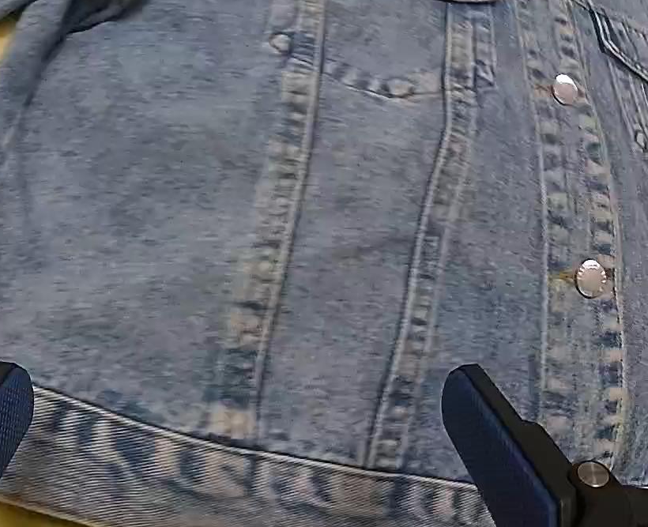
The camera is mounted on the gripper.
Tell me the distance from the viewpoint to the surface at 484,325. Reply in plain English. The surface at 484,325 lies at roughly 0.179 meters from the camera.
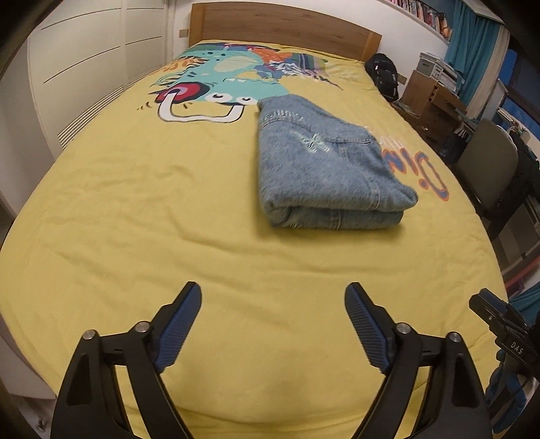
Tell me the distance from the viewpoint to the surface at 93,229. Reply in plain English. The surface at 93,229 lies at roughly 0.230 meters from the camera.
